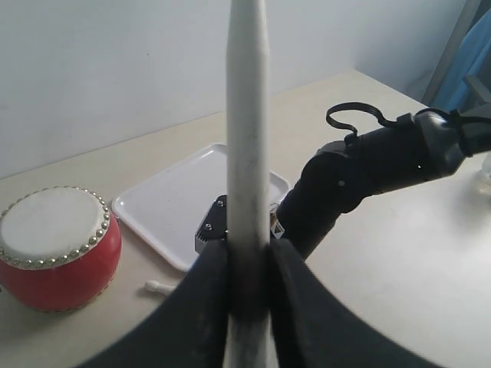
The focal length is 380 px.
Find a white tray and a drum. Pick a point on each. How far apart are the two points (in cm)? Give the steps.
White tray: at (164, 208), depth ~ 60.3 cm
Drum: at (60, 237), depth ~ 41.7 cm
Offset in the image plane ~ 7.5 cm
Depth offset = 60.3 - 41.7 = 18.6 cm
Straight-line distance = sqrt(offset in the image plane**2 + depth offset**2) = sqrt(7.5**2 + 18.6**2) = 20.1 cm
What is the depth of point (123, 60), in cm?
64.0
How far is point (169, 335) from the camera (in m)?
0.068
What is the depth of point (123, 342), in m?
0.066
